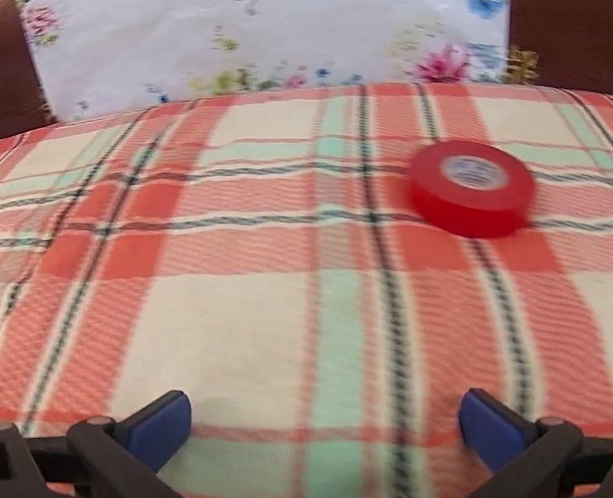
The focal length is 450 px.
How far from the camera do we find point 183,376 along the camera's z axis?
159mm

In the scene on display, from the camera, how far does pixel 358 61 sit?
0.387 m

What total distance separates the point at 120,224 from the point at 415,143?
18.8 cm

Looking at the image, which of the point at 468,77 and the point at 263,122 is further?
the point at 468,77

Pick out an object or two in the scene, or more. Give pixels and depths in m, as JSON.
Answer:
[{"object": "plaid tablecloth", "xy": [274, 314], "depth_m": 0.179}]

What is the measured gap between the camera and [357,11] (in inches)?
14.07

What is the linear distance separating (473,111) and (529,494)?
1.011 ft

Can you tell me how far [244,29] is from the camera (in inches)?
14.60

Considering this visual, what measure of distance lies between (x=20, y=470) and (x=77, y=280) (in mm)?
159

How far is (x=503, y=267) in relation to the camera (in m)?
0.189

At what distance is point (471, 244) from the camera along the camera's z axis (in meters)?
0.205

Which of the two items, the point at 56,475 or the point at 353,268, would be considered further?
the point at 353,268

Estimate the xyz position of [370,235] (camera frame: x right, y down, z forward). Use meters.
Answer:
(0.030, -0.007, 0.212)

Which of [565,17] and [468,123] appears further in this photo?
[565,17]

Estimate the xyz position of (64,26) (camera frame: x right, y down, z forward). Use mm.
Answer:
(-237, -224, 357)

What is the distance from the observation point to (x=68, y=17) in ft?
1.154

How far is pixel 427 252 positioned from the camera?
200mm

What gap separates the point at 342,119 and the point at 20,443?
0.289m
